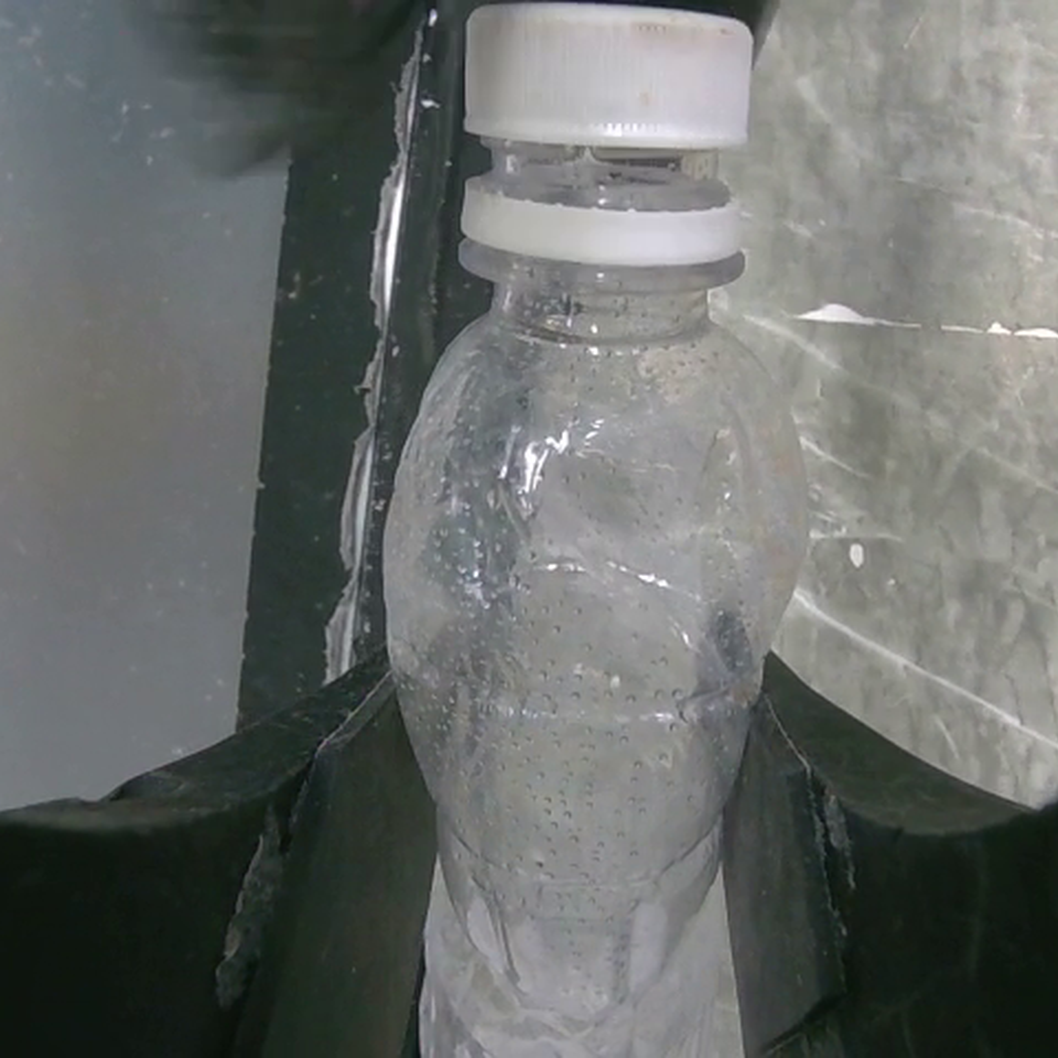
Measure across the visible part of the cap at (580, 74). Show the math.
Actual size: about 2.8 cm
Edges: (465, 68), (749, 83)
Apparent size = sqrt((749 - 465)^2 + (83 - 68)^2) = 284 px
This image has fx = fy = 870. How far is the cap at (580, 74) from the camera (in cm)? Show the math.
Depth = focal length * actual size / apparent size = 870 * 2.8 / 284 = 8.6 cm
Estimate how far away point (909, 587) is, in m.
0.31
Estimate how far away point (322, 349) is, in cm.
36.6
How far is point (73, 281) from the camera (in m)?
0.40
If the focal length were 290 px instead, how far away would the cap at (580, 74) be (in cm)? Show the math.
Depth = focal length * actual size / apparent size = 290 * 2.8 / 284 = 2.9 cm
